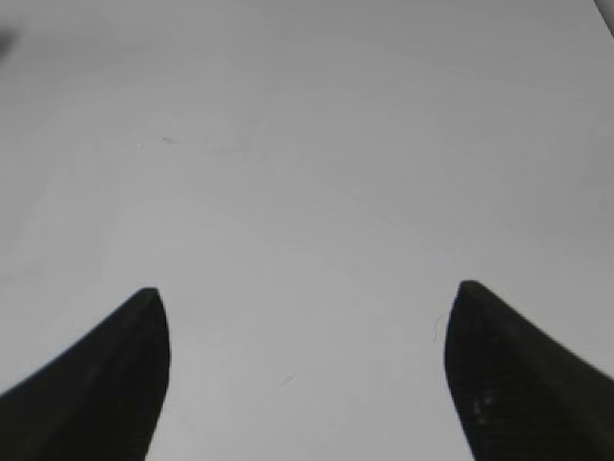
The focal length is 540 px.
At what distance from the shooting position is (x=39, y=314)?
1.152 ft

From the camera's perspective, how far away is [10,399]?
0.254ft

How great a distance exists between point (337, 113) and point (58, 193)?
0.230 meters

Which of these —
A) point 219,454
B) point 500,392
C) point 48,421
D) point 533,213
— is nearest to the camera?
point 48,421

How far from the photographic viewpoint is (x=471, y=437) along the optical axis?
0.110 metres

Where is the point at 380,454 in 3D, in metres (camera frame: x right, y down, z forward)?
(0.039, 0.119, 0.294)

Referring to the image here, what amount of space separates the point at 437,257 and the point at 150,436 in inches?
11.28

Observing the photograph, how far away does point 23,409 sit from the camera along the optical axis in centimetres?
7.4

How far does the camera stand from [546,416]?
0.080 metres

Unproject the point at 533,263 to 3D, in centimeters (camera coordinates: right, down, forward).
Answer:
(15.2, 2.2, 36.6)

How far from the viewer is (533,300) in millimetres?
348

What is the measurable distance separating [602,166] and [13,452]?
1.463ft

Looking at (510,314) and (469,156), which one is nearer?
(510,314)

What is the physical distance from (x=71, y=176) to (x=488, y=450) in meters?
0.396

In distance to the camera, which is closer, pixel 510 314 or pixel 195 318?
pixel 510 314

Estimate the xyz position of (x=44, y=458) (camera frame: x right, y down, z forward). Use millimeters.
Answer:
(-31, 27, 66)

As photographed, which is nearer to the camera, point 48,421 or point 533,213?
point 48,421

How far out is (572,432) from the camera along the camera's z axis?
0.240 feet

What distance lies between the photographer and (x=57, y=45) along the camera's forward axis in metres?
0.531

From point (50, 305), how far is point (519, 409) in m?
0.332

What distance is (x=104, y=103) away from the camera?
0.478 meters

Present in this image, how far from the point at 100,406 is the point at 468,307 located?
0.069m

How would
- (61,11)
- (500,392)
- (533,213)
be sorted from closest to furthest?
(500,392) < (533,213) < (61,11)
